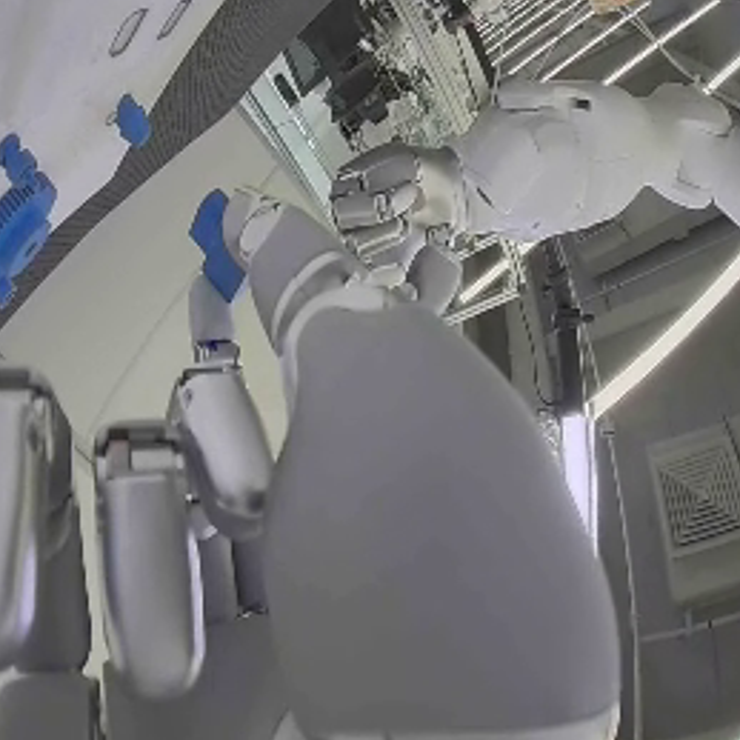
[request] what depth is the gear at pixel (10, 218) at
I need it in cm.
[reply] 12.3 cm
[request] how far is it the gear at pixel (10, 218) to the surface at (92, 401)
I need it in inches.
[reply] 37.2 in
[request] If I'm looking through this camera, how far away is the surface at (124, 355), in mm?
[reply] 916 mm
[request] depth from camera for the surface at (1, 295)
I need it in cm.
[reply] 15.6 cm
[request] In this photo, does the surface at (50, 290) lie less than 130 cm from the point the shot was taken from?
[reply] yes
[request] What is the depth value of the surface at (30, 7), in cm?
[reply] 6.2 cm
